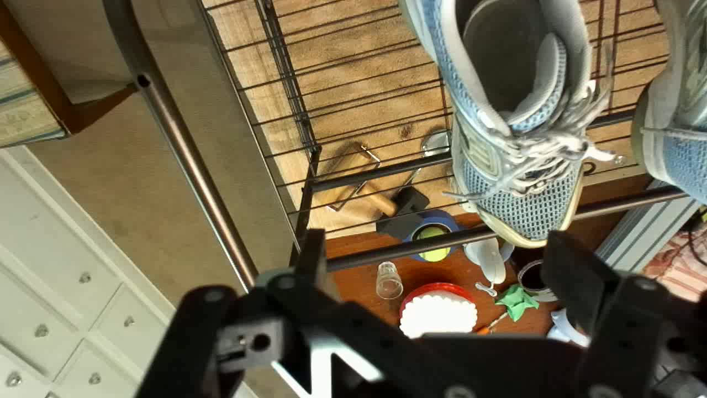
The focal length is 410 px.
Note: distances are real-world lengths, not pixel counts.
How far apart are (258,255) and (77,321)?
65.4cm

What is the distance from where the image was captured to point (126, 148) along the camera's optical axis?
144.9 centimetres

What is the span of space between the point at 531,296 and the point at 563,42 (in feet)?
2.074

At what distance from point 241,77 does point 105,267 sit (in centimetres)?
135.5

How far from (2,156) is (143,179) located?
42.0 cm

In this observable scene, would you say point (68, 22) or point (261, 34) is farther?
point (68, 22)

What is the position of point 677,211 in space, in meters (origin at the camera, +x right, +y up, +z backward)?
(0.573, -0.020, -0.726)

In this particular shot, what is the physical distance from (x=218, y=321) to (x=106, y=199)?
1729 millimetres

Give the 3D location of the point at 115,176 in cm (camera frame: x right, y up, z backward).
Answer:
(-89.5, 9.1, -150.4)

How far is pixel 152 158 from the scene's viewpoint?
1.468 m

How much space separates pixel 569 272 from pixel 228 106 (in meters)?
1.350

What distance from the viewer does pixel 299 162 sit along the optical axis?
0.679m

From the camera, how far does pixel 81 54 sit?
125.2cm

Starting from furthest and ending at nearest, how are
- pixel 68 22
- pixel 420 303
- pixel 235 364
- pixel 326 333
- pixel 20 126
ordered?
pixel 68 22, pixel 20 126, pixel 420 303, pixel 235 364, pixel 326 333

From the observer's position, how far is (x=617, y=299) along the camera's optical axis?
0.102 m

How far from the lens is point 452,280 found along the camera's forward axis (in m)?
0.822

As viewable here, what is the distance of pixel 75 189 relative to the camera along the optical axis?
60.43 inches

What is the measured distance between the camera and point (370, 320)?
0.301 ft

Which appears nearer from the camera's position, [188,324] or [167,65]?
[188,324]

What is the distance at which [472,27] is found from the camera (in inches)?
11.31

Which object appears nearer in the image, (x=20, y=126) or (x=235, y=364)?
(x=235, y=364)

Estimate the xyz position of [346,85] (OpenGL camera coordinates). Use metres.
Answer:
(-0.017, 0.174, -0.613)

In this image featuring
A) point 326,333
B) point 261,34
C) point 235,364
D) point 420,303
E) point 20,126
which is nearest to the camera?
point 326,333
